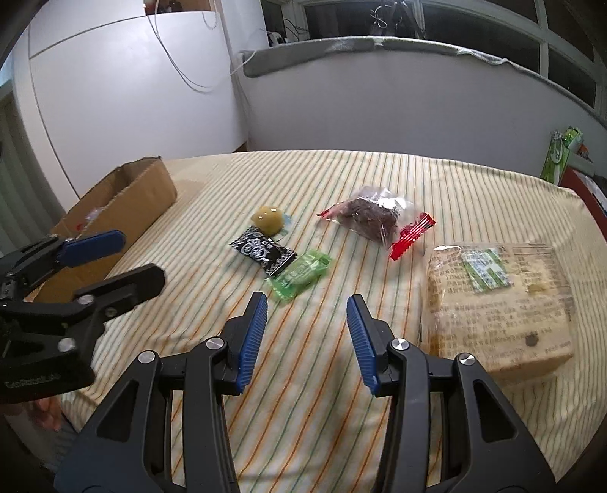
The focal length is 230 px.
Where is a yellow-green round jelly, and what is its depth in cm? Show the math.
Pixel: (267, 219)
Edge pixels: (257, 210), (281, 229)
Size in pixels = sqrt((281 - 257)^2 + (229 - 210)^2) = 31 px
True size: about 2.7 cm
Distance from the camera = focal length * true size / size in pixels = 230 * 2.7 / 31 = 20.0 cm
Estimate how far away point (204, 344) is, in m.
0.074
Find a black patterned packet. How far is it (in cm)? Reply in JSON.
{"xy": [261, 251], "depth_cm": 17.6}
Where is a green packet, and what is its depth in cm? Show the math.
Pixel: (301, 275)
Edge pixels: (274, 294), (327, 254)
Size in pixels = sqrt((327 - 274)^2 + (294 - 254)^2) = 66 px
True size: about 4.9 cm
Distance from the camera = focal length * true size / size in pixels = 230 * 4.9 / 66 = 17.1 cm
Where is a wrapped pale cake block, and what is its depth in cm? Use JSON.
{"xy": [497, 299], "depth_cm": 9.1}
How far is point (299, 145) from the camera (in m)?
0.756
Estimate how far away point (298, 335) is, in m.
0.133
